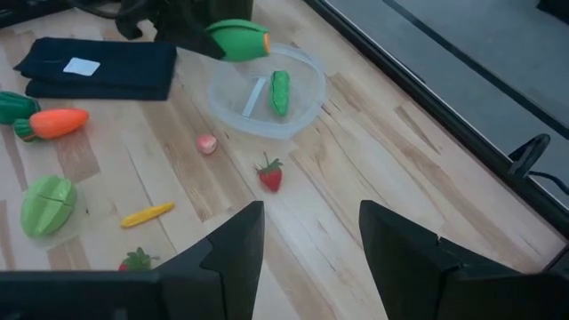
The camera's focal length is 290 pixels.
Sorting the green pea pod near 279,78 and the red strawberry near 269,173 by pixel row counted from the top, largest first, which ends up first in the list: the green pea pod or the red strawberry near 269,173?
The red strawberry.

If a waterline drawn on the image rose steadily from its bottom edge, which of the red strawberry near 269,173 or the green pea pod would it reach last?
The green pea pod.

